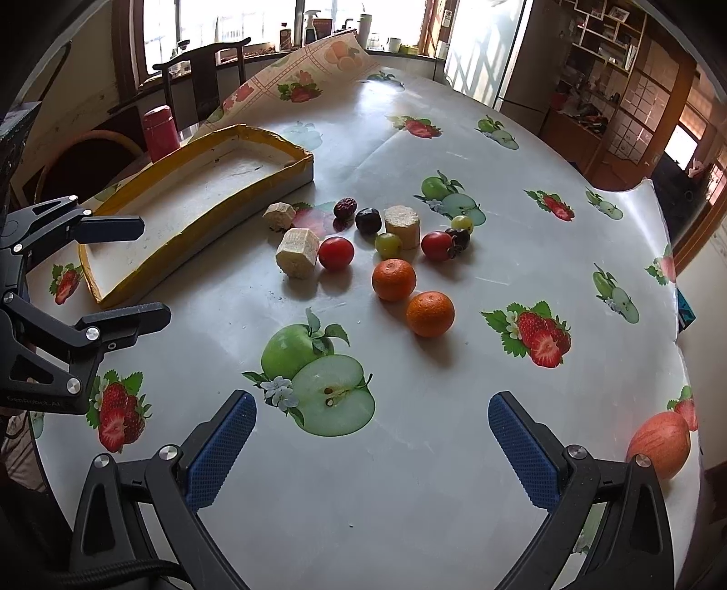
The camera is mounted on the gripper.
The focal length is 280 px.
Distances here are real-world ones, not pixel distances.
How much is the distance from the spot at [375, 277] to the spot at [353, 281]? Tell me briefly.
They're about 2.6 cm apart.

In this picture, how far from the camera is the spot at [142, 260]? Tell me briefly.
About 22.7 cm from the camera.

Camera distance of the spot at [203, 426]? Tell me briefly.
Looks like 7.7 cm.

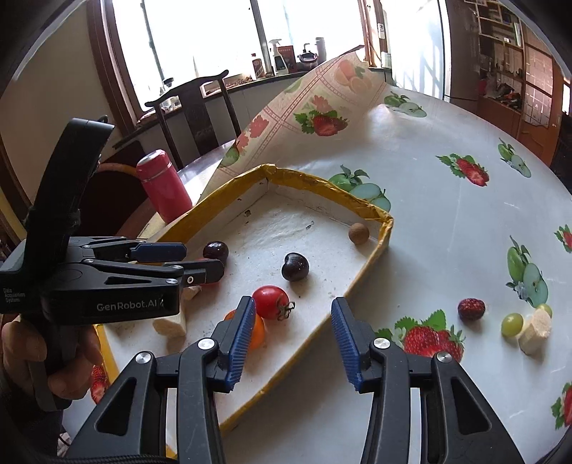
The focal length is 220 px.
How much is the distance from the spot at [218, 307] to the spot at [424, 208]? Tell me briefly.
They're about 25.2 cm apart.

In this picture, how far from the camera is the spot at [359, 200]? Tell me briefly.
About 21.8 cm from the camera.

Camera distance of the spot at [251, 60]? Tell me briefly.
Looks like 89.6 cm.

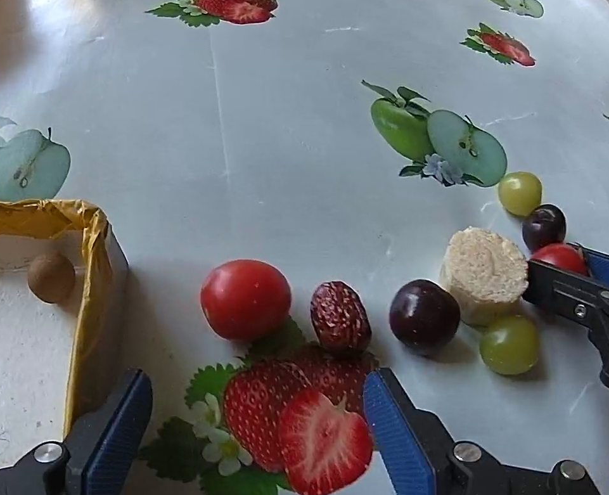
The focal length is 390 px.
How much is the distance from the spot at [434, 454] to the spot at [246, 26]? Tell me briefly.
They're about 26.0 cm apart.

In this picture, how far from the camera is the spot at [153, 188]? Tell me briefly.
About 17.0 cm from the camera.

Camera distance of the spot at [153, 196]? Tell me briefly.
Looks like 16.9 cm.

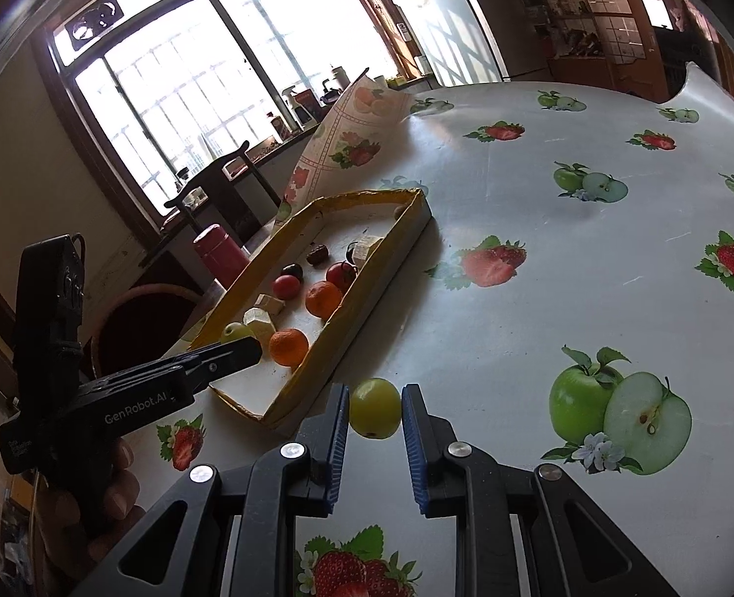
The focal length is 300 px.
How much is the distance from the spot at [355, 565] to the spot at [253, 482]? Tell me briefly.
They're about 11.3 cm apart.

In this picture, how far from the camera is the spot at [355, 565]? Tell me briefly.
About 11.6 cm from the camera.

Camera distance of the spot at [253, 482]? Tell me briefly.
Looks like 6.2 cm.

